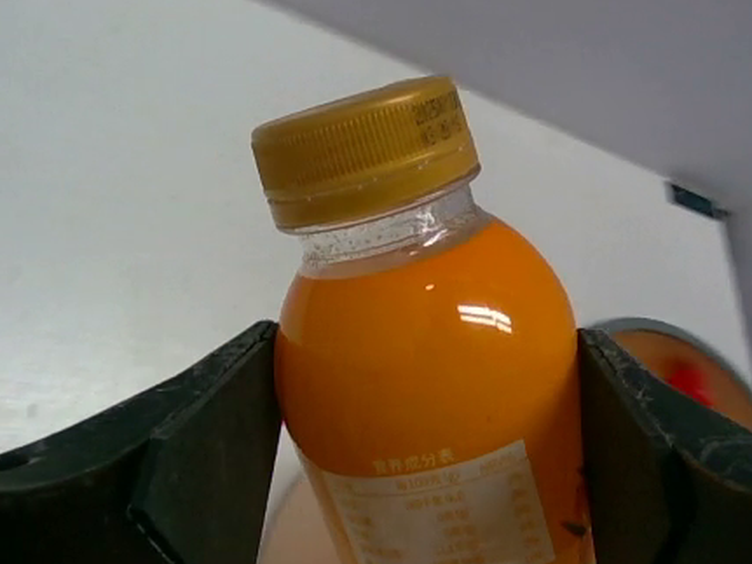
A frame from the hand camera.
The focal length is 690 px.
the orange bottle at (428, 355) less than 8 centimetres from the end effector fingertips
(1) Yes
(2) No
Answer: 1
